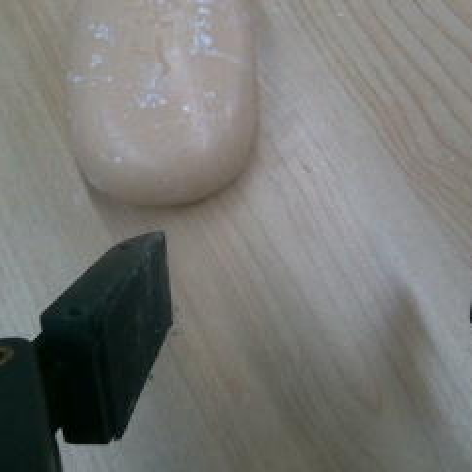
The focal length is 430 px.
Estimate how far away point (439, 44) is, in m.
0.155
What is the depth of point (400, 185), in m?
0.139
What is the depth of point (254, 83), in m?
0.130
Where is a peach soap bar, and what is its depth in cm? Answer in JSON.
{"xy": [160, 77], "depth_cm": 11.8}
